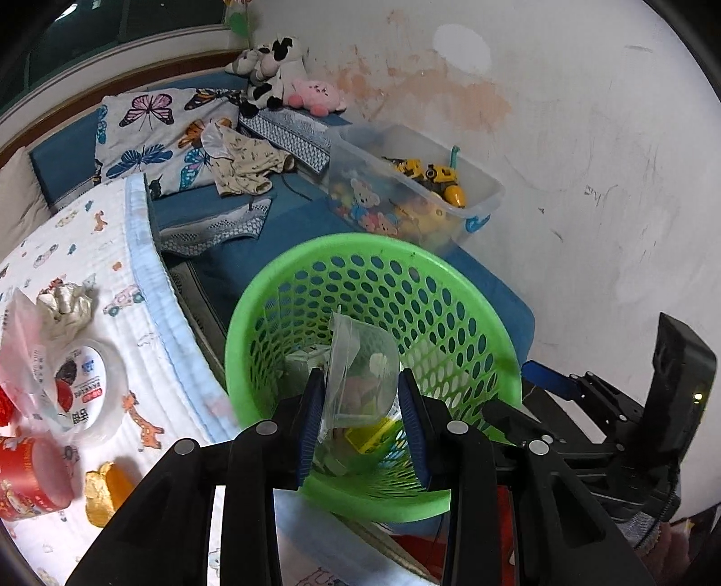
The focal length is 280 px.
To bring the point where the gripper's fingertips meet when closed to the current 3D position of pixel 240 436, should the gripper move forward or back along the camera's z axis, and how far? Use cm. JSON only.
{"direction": "back", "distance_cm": 5.9}

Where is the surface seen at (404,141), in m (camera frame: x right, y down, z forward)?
(0.144, -0.535, 0.780)

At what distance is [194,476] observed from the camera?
0.053m

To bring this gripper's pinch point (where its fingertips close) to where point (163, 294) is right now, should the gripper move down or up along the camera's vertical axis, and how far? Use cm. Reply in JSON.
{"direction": "up", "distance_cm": 4.6}

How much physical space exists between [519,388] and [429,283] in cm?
15.8

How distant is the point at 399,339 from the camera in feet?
1.280

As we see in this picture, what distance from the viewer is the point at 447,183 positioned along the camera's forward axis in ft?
2.189

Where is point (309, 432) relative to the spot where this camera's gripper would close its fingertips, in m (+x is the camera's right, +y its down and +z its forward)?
(-0.016, 0.006, -0.048)

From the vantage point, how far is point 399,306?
35.7cm

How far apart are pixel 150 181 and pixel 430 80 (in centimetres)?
94.9

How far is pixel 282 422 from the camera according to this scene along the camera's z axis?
0.269 feet

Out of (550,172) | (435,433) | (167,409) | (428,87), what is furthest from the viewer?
(428,87)

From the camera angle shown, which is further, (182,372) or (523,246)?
(523,246)

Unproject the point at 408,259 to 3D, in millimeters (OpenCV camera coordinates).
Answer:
(55, -54, 310)

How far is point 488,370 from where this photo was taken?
0.899 ft

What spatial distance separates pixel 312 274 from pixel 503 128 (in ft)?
2.253

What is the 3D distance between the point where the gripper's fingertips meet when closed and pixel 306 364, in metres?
0.213

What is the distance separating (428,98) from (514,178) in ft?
1.169

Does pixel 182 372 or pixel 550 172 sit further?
pixel 550 172

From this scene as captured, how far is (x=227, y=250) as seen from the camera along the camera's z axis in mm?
634

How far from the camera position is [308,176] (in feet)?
2.941

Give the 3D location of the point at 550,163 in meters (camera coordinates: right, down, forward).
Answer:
(0.498, -0.373, 0.526)

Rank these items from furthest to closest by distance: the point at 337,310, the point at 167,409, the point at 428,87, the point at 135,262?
1. the point at 428,87
2. the point at 337,310
3. the point at 135,262
4. the point at 167,409

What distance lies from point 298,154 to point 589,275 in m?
0.983

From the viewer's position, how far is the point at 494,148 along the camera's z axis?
24.30 inches

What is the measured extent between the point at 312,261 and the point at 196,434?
0.190 m
